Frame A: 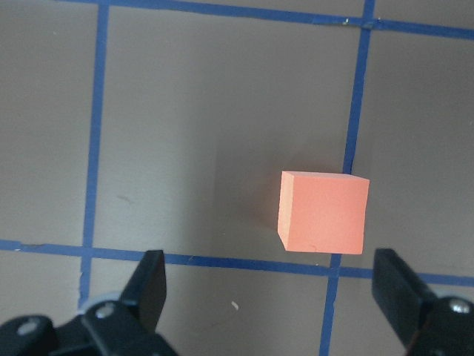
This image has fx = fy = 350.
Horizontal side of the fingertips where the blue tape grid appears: right
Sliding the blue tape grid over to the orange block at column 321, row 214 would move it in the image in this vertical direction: down.
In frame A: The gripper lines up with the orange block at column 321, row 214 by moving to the right.
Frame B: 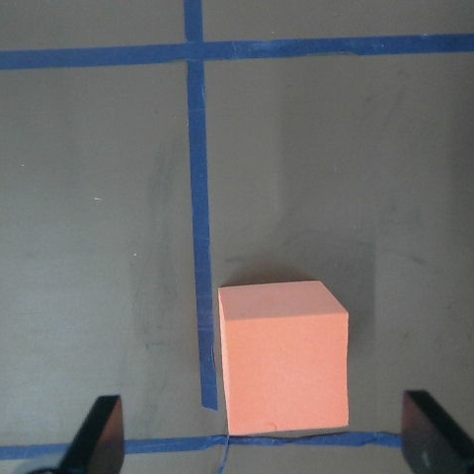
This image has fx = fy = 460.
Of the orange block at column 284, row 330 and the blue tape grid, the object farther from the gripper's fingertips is the blue tape grid.
